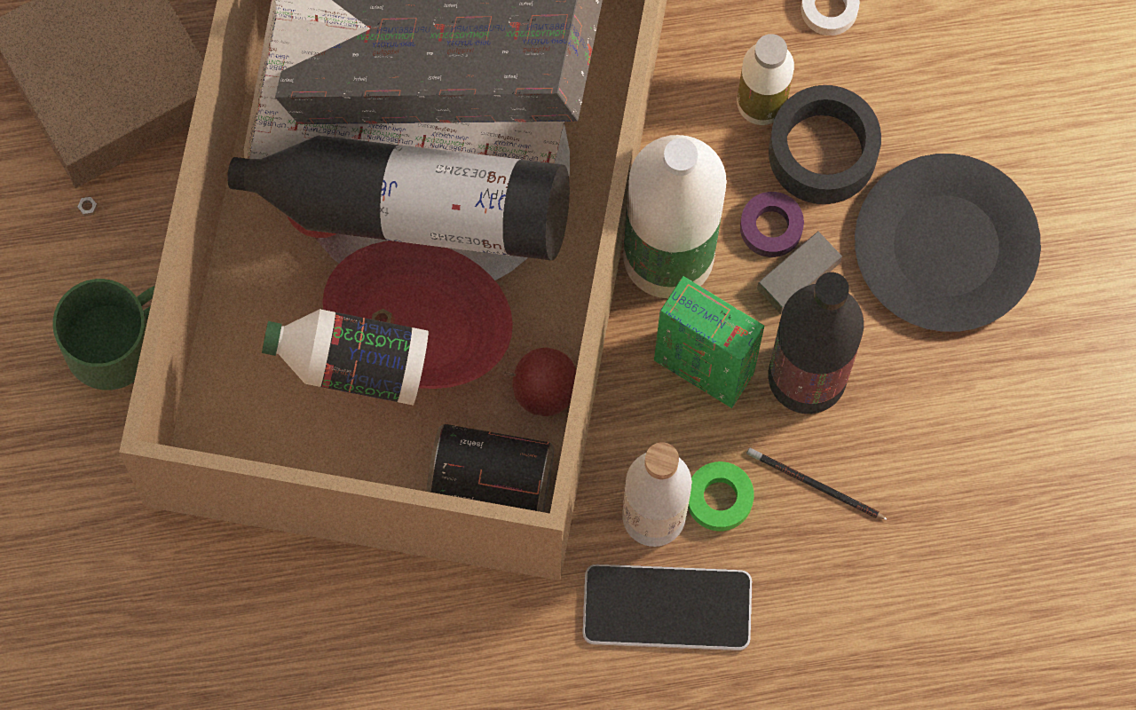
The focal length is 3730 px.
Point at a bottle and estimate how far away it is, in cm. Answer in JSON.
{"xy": [414, 194], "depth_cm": 337.2}
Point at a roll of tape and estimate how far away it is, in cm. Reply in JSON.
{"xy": [777, 206], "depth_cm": 358.7}
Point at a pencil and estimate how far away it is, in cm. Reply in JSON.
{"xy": [814, 484], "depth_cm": 352.9}
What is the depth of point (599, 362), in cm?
353.3
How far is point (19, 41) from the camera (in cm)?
356.9
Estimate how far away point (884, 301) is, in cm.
356.6
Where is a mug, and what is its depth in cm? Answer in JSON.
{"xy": [102, 332], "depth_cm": 356.4}
